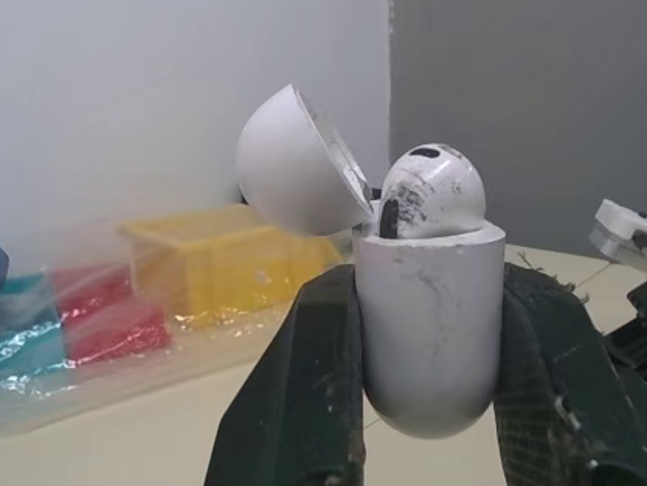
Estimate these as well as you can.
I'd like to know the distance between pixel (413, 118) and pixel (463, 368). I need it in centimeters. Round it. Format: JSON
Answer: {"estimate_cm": 88}
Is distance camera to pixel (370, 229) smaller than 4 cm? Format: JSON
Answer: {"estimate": false}
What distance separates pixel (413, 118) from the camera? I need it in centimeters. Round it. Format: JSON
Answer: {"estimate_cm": 92}
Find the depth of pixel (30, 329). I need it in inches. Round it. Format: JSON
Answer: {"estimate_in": 18}
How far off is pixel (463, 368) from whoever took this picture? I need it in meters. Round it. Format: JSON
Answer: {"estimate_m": 0.08}
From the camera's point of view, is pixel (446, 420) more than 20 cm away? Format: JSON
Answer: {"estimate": false}
